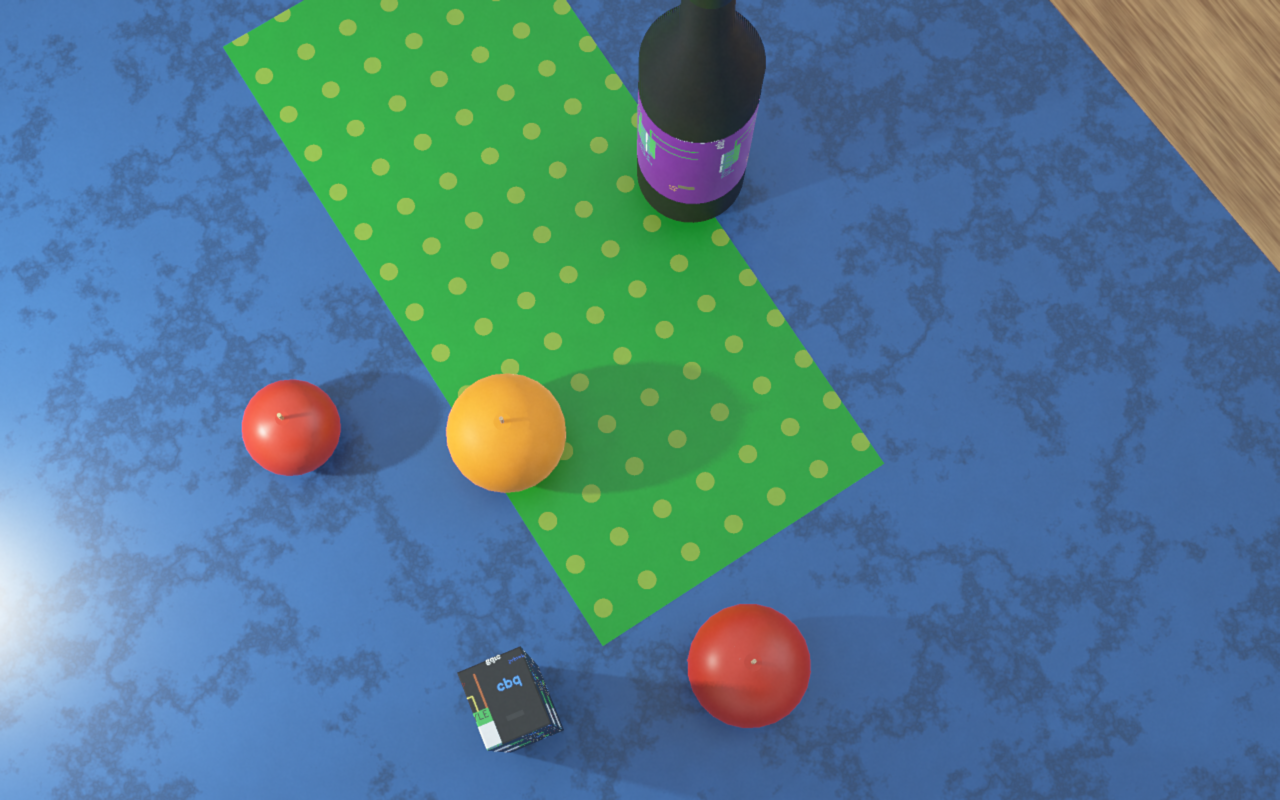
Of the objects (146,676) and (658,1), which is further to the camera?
(658,1)

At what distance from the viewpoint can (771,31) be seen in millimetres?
1172

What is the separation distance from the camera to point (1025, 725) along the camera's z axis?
1.066 m

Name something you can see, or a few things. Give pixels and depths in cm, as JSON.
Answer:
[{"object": "box", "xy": [510, 701], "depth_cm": 88.5}]

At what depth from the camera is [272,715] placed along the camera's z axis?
1064 mm

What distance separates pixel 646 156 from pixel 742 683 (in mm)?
344

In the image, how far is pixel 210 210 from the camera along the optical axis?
1139 mm

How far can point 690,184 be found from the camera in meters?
1.064

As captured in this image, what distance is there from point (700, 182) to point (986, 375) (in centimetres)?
24.2

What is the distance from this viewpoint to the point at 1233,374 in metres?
1.119

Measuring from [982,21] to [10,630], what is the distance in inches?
31.29

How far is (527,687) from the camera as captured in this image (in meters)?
0.887

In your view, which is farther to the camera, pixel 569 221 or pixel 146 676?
pixel 569 221

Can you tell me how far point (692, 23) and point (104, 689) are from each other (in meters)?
0.577

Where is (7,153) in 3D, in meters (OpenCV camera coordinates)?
(-0.446, -0.174, 1.147)

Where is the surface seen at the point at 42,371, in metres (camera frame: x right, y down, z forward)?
(-0.409, -0.020, 1.113)

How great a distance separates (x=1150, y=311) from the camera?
44.41 inches
